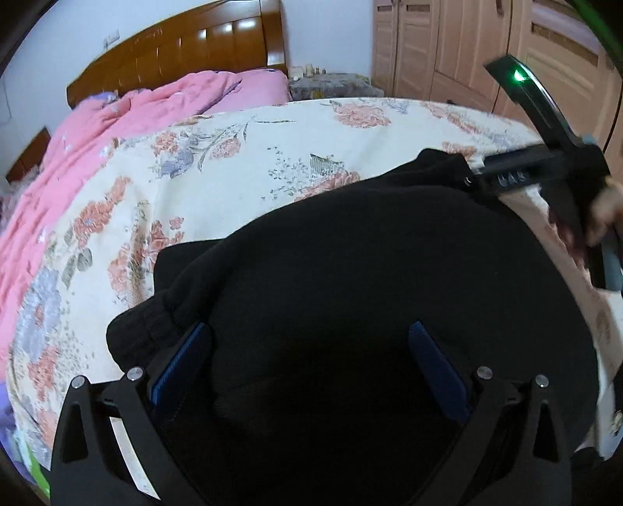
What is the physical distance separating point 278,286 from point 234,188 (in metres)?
0.165

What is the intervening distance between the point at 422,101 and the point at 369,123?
0.192m

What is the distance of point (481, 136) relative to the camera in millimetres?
318

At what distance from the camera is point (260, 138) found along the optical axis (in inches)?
12.54

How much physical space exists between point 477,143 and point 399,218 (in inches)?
12.52

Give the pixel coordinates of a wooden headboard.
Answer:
(179, 62)

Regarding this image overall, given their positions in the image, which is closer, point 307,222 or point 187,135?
point 307,222

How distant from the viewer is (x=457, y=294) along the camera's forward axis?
13.6cm

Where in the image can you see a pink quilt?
[117,129]

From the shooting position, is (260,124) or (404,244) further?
(260,124)

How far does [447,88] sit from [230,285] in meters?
1.100

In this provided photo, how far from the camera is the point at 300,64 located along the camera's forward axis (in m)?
1.302

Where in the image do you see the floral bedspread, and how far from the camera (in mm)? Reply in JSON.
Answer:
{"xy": [218, 164], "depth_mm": 287}

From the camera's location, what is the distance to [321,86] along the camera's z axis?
1.132m

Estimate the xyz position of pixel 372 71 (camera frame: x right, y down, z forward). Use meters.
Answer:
(0.455, -1.357, 1.329)

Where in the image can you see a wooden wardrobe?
[467,51]

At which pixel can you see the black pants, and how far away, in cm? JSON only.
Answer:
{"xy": [350, 280], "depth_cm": 13.4}

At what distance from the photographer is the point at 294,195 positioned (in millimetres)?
238

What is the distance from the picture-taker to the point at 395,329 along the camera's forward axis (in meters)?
0.122

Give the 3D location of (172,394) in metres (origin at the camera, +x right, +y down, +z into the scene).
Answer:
(-0.051, 0.051, 0.067)

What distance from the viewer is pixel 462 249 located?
15.3 centimetres

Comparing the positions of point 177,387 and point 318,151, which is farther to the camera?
point 318,151
